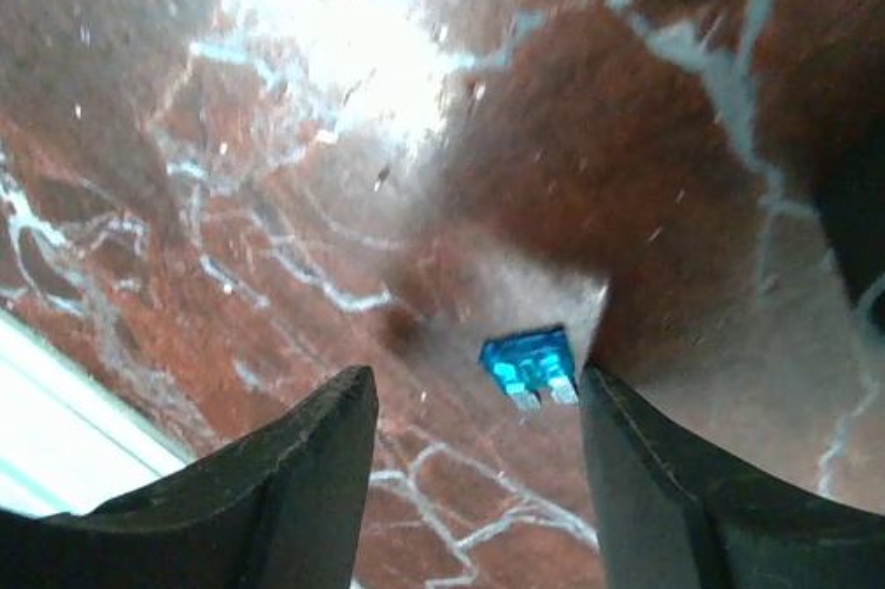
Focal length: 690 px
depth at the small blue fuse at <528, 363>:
15 centimetres
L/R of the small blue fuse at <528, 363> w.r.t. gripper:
Right
